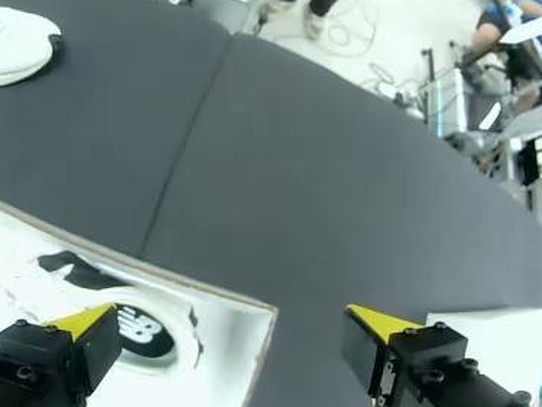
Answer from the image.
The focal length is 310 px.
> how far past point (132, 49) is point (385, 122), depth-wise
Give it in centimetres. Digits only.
13.7
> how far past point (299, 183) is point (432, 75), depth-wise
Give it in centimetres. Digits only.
128.0
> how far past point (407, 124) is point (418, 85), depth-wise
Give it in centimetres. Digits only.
117.3
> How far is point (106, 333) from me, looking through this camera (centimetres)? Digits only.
9.7
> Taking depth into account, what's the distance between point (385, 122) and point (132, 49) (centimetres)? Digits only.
42.6
